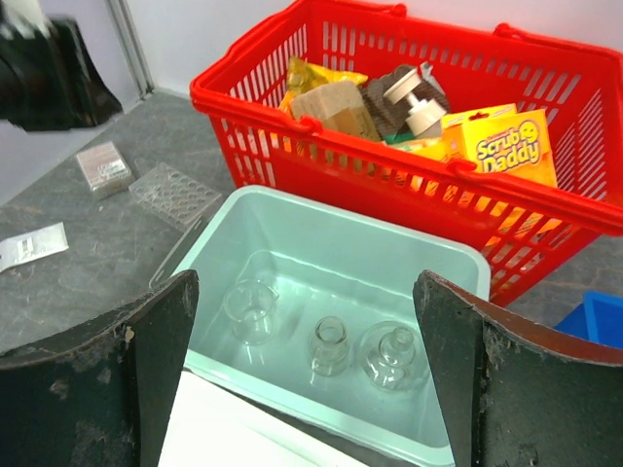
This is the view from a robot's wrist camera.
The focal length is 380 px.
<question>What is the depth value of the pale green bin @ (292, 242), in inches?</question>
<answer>19.1</answer>
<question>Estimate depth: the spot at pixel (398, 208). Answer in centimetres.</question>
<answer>41.5</answer>
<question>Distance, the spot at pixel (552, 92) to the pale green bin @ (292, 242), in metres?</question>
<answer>0.416</answer>
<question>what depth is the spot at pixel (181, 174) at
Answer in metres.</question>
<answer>0.621</answer>
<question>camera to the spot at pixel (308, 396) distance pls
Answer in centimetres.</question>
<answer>43.5</answer>
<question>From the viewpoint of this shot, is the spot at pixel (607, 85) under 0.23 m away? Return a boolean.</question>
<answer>False</answer>
